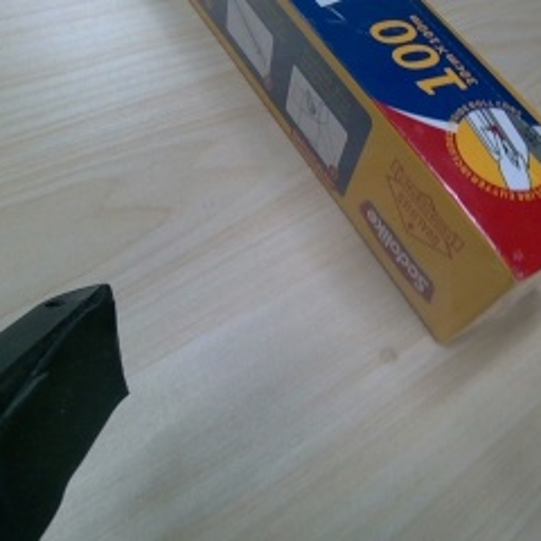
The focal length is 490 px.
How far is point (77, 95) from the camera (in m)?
0.193
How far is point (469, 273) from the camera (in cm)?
14.1
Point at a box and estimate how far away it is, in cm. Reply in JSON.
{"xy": [467, 192], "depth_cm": 13.7}
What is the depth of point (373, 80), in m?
0.151
